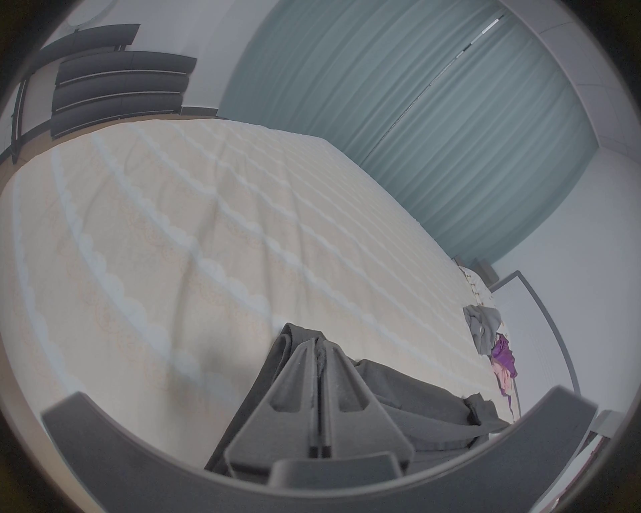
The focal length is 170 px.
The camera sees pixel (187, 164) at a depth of 19.8 cm.
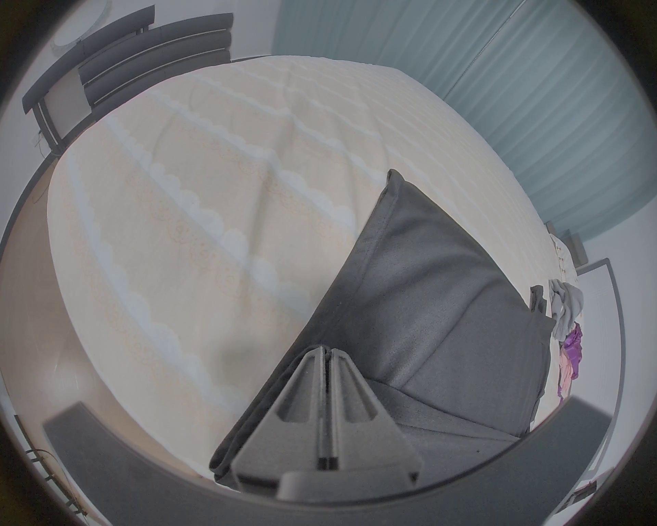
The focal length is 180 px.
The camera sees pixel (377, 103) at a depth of 27.0 cm.
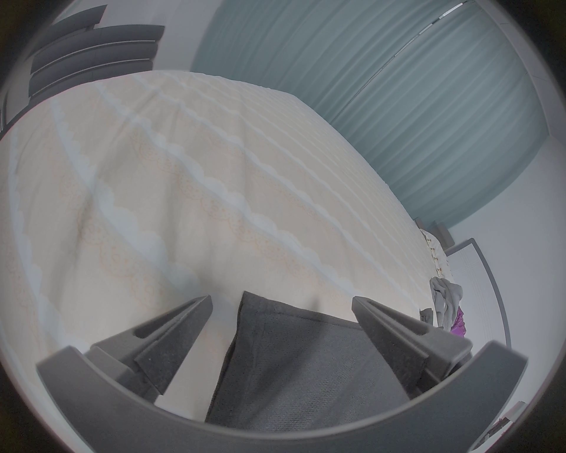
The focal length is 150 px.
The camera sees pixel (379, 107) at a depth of 86.9 cm.
